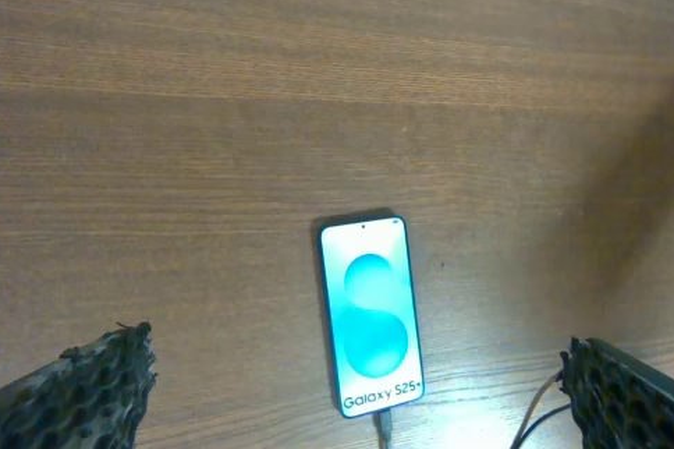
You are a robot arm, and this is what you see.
### Not the length, the width: how wide is the phone? Give it in mm. Number only.
74

### What's your best estimate of how long the phone is? Give it in mm. Number only.
155

### how far away is the phone from the camera in this shot
Give it in mm. Number only.
372

